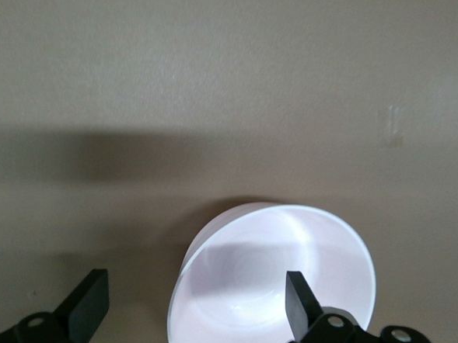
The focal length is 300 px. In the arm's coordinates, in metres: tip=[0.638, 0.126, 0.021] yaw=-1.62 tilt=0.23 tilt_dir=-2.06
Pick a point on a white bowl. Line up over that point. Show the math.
White bowl: at (227, 303)
Spot straight below the gripper: (193, 258)
Offset right in the picture: about 0.021 m
Offset up in the picture: about -0.034 m
Picture right, in the arm's axes = (cos(yaw), sin(yaw)) = (cos(-1.62), sin(-1.62)) = (-0.049, -0.999)
Picture up, in the arm's axes = (-sin(yaw), cos(yaw)) = (0.999, -0.049)
Move = offset right * picture right + offset up * picture up = 0.021 * (-0.049, -0.999) + (-0.034) * (0.999, -0.049) = (-0.035, -0.019) m
New position = tip + move = (0.638, 0.126) + (-0.035, -0.019) = (0.603, 0.107) m
Distance to move = sqrt((-0.035)^2 + (-0.019)^2) = 0.040 m
Already lined up (within 0.02 m)? 0.040 >= 0.02, so no
